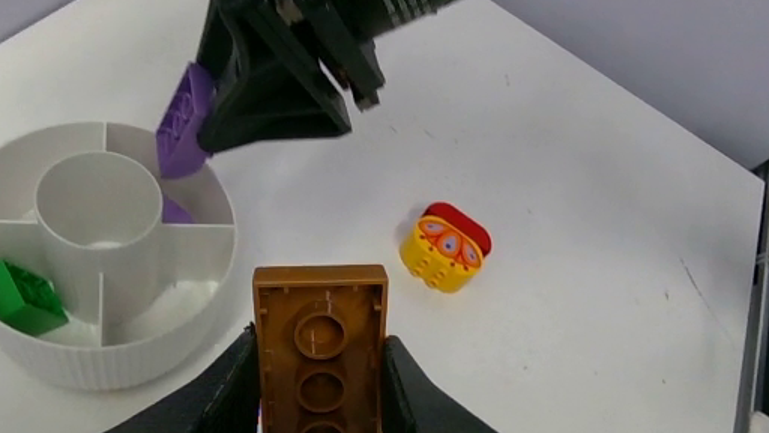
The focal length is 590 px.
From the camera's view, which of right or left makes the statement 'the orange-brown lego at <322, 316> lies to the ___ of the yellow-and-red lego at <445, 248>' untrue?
right
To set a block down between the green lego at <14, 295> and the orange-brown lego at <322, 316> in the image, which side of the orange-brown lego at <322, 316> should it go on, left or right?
left
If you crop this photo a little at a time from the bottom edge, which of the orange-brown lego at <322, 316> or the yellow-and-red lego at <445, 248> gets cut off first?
the orange-brown lego
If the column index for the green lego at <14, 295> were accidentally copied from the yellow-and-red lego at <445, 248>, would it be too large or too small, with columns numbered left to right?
too large
